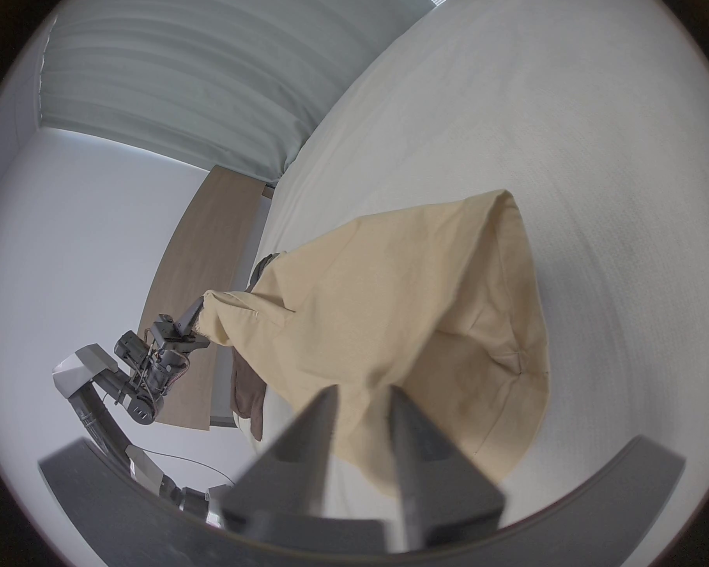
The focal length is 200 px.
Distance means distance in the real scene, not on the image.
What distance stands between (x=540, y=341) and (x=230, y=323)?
0.307 meters

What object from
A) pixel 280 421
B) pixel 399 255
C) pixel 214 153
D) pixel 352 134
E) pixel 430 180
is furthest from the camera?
pixel 214 153

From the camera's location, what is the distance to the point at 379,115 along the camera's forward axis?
33.6cm

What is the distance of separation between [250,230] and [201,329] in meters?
1.010

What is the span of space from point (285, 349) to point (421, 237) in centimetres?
12.3

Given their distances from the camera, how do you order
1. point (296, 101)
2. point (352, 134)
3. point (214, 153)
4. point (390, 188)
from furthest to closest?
1. point (214, 153)
2. point (296, 101)
3. point (352, 134)
4. point (390, 188)

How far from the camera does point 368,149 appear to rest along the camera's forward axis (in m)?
0.322

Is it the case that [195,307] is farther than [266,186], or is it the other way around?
[266,186]

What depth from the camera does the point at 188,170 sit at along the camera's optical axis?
103.6cm

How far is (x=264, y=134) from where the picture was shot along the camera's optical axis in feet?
3.206

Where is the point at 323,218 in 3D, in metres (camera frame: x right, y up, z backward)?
(-0.062, 0.130, -0.390)

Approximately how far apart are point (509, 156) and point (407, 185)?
0.376 ft

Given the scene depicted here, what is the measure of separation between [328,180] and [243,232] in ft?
2.909

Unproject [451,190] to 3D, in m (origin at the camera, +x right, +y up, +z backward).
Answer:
(0.087, 0.084, -0.162)

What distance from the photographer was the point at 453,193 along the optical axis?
15.9 centimetres

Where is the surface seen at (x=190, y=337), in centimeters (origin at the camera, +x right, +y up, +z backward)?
(-28.0, -9.2, -28.2)

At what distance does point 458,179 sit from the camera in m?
0.156

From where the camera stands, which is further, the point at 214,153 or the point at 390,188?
the point at 214,153

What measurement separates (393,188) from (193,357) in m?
1.017

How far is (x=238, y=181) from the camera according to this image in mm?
1162

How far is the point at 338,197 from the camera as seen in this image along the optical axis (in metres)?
0.363

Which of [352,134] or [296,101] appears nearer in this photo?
[352,134]

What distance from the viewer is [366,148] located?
330 millimetres
